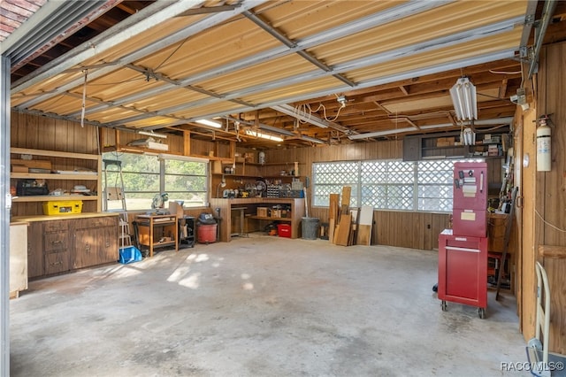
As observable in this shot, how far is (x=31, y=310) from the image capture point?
3.37 m

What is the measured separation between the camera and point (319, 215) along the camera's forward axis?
8.82m

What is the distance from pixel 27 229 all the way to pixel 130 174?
2.43m

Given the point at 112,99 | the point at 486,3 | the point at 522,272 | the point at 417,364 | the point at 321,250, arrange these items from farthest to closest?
1. the point at 321,250
2. the point at 112,99
3. the point at 522,272
4. the point at 417,364
5. the point at 486,3

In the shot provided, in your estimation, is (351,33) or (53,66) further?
(53,66)

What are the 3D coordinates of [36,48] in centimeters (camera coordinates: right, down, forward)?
(-175, -100, 213)

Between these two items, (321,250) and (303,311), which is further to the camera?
(321,250)

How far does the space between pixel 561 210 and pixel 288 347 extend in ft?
8.15

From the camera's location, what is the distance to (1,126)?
1997mm

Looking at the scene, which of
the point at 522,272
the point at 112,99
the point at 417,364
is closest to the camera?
the point at 417,364

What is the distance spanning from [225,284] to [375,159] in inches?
208

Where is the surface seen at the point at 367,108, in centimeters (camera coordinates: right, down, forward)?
(139, -132, 495)

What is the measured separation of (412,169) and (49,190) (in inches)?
295

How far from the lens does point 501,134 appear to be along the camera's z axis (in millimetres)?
6207

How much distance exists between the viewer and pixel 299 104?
4.75m

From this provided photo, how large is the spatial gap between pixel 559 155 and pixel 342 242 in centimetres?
544

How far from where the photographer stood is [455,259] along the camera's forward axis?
340 cm

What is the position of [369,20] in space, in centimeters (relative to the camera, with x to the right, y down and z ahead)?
(61, -119, 214)

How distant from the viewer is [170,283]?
434cm

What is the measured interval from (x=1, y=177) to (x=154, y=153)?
4538 mm

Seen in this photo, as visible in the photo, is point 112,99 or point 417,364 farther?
point 112,99

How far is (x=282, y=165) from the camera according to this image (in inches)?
380

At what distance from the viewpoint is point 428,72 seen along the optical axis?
119 inches
